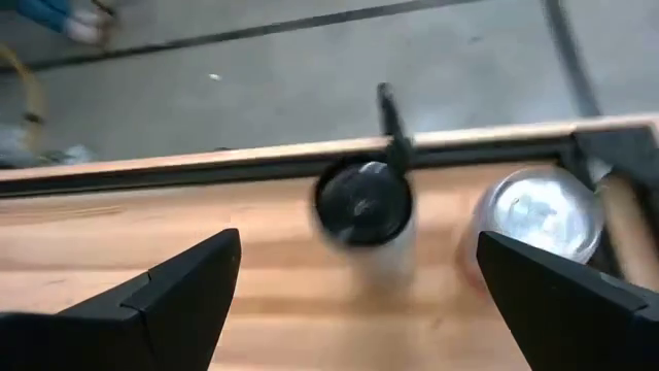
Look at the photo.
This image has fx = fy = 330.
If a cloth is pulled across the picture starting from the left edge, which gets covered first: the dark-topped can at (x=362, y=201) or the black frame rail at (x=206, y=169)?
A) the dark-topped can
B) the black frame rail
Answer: B) the black frame rail
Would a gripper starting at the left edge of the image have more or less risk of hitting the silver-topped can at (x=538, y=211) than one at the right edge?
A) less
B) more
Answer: A) less
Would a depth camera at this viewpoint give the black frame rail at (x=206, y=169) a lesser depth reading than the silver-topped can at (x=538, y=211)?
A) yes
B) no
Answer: B) no
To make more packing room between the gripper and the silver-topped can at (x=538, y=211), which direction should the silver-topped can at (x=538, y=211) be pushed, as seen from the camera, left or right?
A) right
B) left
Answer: A) right
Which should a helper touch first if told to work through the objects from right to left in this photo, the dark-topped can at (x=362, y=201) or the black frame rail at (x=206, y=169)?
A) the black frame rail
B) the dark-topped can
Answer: B) the dark-topped can
